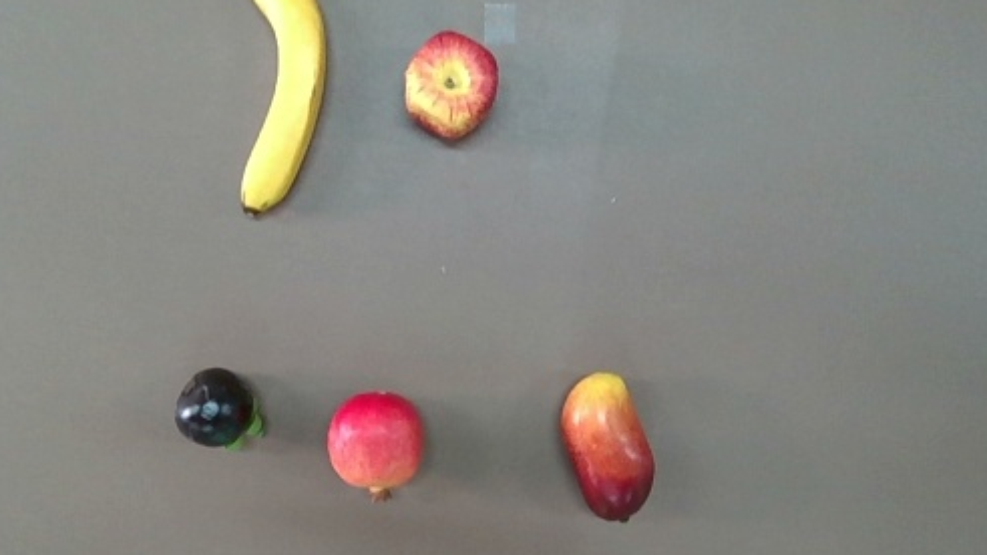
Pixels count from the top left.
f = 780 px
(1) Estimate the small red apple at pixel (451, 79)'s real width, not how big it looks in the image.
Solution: 6.7 centimetres, roughly.
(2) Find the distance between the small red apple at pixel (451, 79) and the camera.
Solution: About 56.6 centimetres from the camera.
